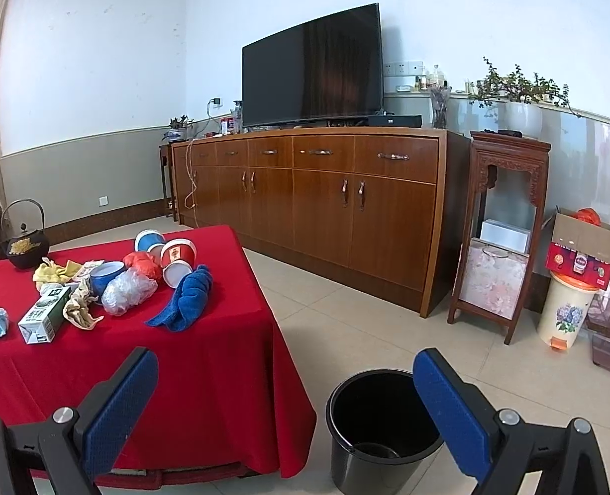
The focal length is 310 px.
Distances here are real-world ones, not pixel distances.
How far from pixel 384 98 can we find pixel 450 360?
135.4cm

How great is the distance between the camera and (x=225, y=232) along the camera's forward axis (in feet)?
2.681

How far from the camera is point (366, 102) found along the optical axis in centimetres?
146.4

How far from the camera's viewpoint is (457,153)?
111.6cm

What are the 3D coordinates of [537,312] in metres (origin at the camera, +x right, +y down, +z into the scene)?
(1.199, 0.309, 1.205)

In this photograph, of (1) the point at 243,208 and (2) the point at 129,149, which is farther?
(2) the point at 129,149

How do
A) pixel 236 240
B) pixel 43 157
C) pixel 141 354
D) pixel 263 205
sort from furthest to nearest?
pixel 43 157 → pixel 263 205 → pixel 236 240 → pixel 141 354

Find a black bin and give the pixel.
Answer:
(376,432)

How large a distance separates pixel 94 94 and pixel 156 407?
308.7cm

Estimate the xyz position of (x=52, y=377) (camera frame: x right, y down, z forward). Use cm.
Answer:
(-40.0, 20.4, 33.0)

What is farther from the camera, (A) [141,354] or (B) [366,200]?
(B) [366,200]

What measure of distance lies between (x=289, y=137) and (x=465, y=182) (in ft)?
2.993

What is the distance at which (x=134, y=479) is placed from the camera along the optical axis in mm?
418

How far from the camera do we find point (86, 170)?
7.608 ft

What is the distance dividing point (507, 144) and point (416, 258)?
0.594 metres

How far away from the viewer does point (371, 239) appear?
1.342 meters

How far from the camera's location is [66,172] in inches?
85.39

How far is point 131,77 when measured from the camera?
7.899 feet
